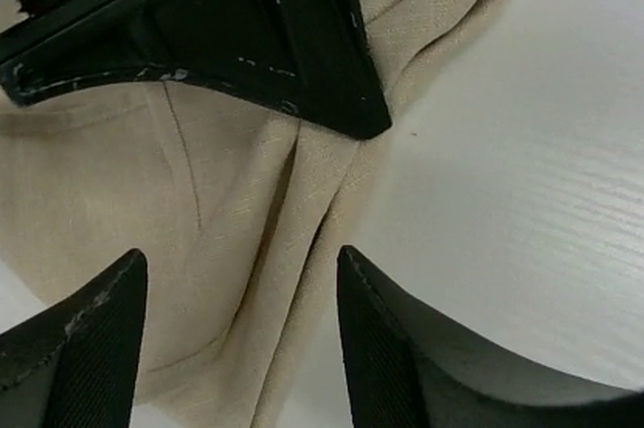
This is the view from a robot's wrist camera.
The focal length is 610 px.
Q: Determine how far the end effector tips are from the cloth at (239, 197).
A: 74 mm.
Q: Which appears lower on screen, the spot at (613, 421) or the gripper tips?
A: The spot at (613, 421).
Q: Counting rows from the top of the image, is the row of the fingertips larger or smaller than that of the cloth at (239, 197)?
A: Larger.
